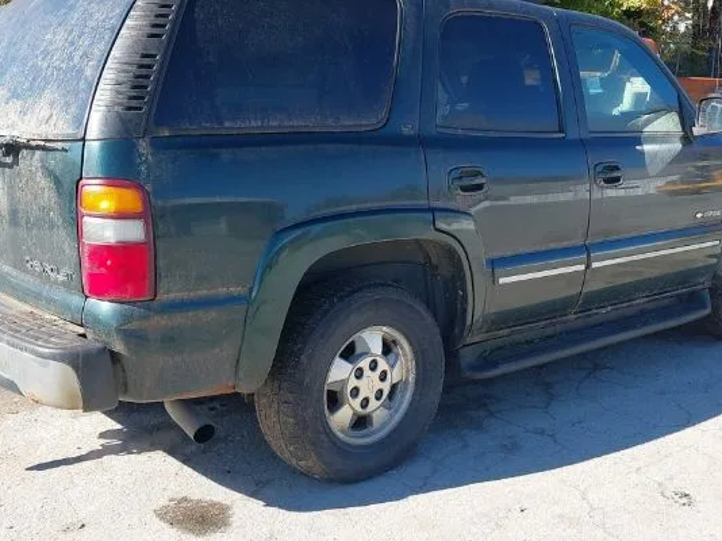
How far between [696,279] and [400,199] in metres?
2.46

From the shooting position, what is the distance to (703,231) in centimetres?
499

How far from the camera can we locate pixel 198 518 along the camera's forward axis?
336 cm

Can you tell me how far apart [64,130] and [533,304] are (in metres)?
2.27

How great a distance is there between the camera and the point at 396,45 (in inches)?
142

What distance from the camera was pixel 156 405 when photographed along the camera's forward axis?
4326 mm

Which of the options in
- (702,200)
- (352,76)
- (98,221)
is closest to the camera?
(98,221)

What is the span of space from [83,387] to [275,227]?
2.75 feet

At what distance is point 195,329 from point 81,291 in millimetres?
402

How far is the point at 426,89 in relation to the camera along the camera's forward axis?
3.68 metres

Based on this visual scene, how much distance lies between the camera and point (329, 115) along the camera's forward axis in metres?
3.36

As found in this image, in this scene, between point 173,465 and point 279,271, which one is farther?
point 173,465

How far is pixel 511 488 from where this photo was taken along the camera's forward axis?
363 centimetres

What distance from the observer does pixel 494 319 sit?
4.04 meters

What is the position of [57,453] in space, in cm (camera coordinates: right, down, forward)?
(-131, 79, 385)

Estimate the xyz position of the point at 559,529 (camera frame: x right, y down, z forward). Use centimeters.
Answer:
(75, 97, 332)

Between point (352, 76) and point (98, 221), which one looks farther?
point (352, 76)

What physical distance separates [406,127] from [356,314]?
2.61ft

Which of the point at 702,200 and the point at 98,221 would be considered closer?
the point at 98,221

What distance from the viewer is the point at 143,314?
2.95 meters

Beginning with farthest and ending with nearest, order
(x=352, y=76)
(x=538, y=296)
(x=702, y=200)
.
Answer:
(x=702, y=200)
(x=538, y=296)
(x=352, y=76)

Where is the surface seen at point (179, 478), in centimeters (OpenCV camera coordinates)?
(-75, 85, 366)

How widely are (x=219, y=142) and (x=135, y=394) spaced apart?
2.97 feet
